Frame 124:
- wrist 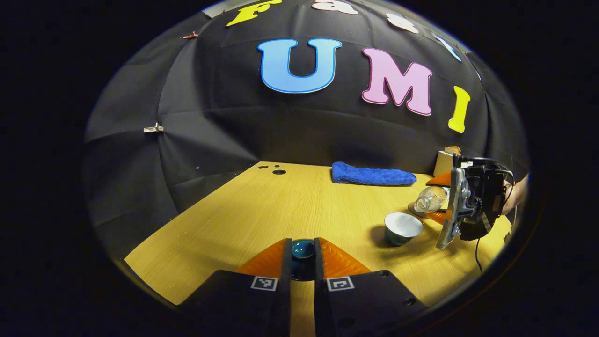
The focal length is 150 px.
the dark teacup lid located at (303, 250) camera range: 11.6 cm.
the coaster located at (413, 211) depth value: 30.3 cm.
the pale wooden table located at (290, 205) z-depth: 36.4 cm.
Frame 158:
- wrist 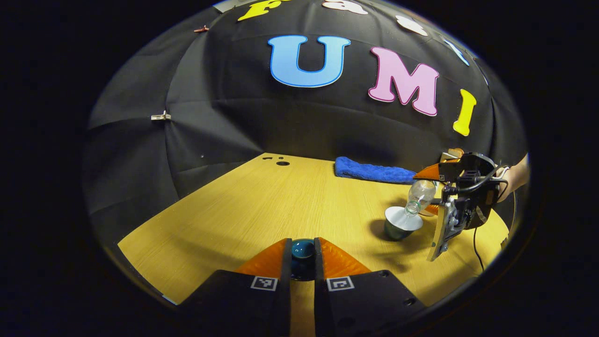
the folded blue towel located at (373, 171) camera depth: 55.2 cm.
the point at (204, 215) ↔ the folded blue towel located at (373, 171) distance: 59.4 cm.
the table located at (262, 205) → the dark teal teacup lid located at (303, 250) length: 21.3 cm.
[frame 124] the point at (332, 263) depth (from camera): 8.8 cm.
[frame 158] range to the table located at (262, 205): 31.1 cm.
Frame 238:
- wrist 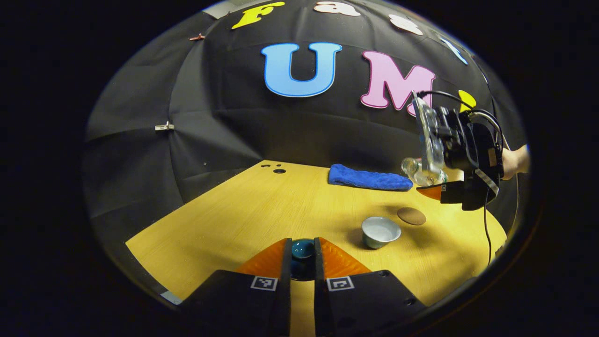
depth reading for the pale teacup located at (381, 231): 22.3 cm.
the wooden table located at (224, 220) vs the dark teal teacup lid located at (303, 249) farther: The wooden table.
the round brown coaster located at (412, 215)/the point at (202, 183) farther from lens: The point at (202, 183).
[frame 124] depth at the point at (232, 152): 67.4 cm.
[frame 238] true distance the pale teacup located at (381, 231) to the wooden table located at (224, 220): 33.4 cm.
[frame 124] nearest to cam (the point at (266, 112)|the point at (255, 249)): The point at (255, 249).
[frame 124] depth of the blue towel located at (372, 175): 56.1 cm.
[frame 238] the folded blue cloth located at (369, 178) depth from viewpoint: 56.3 cm.
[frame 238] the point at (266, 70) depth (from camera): 48.6 cm.
